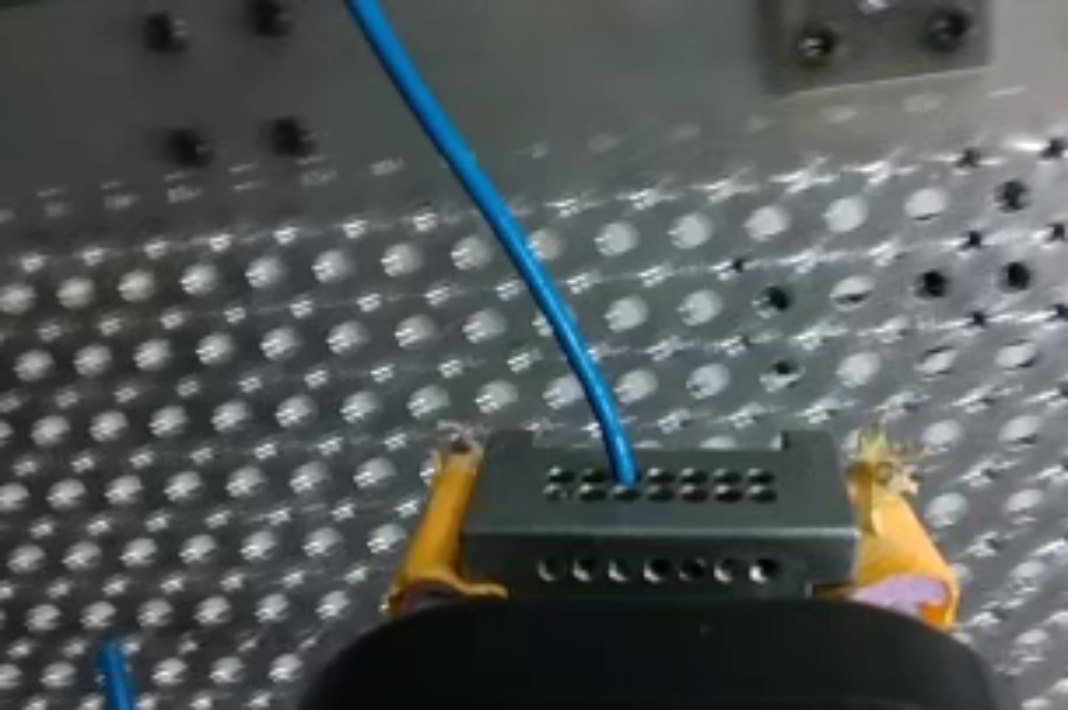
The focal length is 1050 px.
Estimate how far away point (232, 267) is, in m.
0.30
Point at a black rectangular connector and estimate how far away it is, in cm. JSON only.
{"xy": [733, 526], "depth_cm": 11.1}
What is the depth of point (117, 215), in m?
0.30
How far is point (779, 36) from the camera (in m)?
0.26
